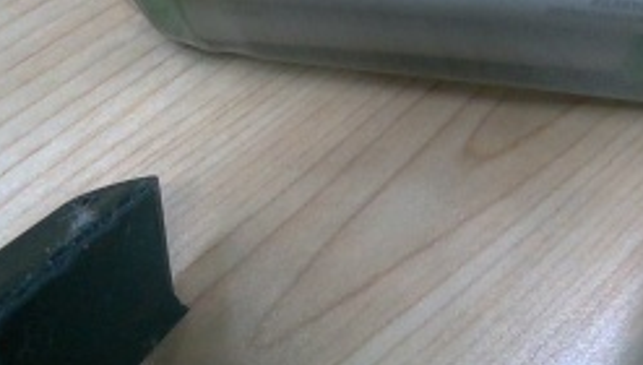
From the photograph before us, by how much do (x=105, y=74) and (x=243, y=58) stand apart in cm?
2.8

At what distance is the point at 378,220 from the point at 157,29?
5.8cm

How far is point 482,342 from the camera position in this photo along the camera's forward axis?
9.3cm

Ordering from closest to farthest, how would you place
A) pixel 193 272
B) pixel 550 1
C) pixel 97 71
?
pixel 550 1
pixel 193 272
pixel 97 71

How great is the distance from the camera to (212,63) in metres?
0.12

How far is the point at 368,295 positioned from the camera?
0.10 m

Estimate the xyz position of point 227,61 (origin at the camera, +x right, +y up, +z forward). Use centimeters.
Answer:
(-1.9, 2.5, 12.2)

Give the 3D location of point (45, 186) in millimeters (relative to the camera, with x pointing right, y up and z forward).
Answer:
(-51, -1, 113)

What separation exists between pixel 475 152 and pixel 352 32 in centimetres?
3.3

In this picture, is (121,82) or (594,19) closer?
(594,19)

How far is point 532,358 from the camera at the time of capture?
9.1 cm

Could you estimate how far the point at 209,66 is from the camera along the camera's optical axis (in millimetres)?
121

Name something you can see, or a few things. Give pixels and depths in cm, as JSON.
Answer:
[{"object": "wooden desk", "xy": [389, 262], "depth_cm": 10.0}]

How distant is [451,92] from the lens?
0.11 metres

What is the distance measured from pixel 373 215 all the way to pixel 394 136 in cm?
1.7

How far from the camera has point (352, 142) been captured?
4.37 inches

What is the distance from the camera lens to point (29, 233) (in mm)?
73

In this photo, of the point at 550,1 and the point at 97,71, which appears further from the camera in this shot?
the point at 97,71
